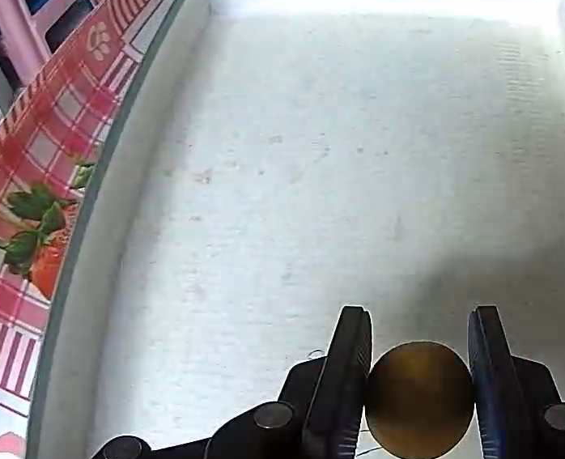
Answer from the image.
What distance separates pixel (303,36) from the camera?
25.6 cm
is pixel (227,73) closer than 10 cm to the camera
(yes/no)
no
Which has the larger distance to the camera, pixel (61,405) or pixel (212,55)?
pixel (212,55)
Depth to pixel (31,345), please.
18.2 cm
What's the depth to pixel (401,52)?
23.9 cm
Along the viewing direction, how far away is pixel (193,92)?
24.3 cm
